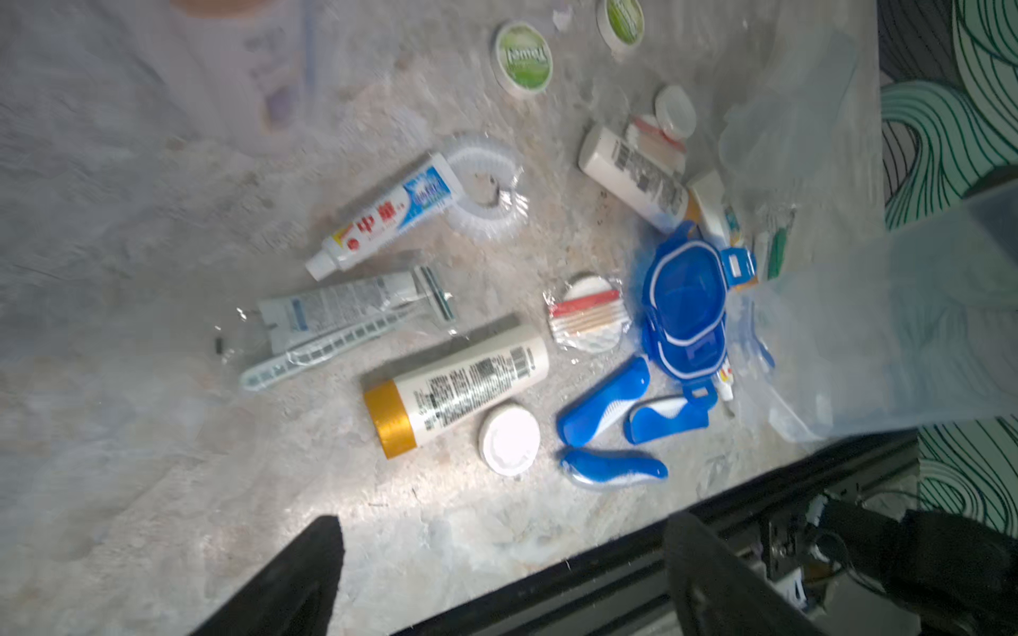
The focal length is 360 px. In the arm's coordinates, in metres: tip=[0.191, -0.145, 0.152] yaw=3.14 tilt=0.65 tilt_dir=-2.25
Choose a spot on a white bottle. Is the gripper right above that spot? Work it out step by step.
White bottle: pixel (426, 400)
Going straight down, the gripper lands at: (408, 420)
Offset right in the image ≈ 0.012 m
Offset up in the image ≈ 0.009 m
Image right, in the arm's axes = (cos(yaw), sin(yaw)) = (cos(3.14), sin(3.14)) = (-1.000, 0.002)
Image up, in the arm's axes = (-sin(yaw), cos(yaw)) = (-0.002, -1.000)
Move = offset right · image right + offset up · image up = 0.012 · (-1.000, 0.002) + 0.009 · (-0.002, -1.000) = (-0.012, -0.009) m
New position = tip + move = (0.191, -0.145) + (-0.012, -0.009) = (0.179, -0.154) m
Length of the move = √((-0.012)² + (-0.009)²) = 0.015 m
Lined up (within 0.02 m)? 0.015 < 0.02, so yes
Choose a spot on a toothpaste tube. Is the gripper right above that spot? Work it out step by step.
Toothpaste tube: pixel (429, 191)
Going straight down, the gripper lands at: (408, 420)
Offset right in the image ≈ 0.015 m
Offset up in the image ≈ 0.134 m
Image right, in the arm's axes = (cos(yaw), sin(yaw)) = (cos(3.14), sin(3.14)) = (-1.000, 0.002)
Image up, in the arm's axes = (-sin(yaw), cos(yaw)) = (-0.002, -1.000)
Move = offset right · image right + offset up · image up = 0.015 · (-1.000, 0.002) + 0.134 · (-0.002, -1.000) = (-0.015, -0.134) m
New position = tip + move = (0.191, -0.145) + (-0.015, -0.134) = (0.176, -0.279) m
Length of the move = √((-0.015)² + (-0.134)²) = 0.135 m
Lined up (within 0.02 m)? 0.135 ≥ 0.02, so no
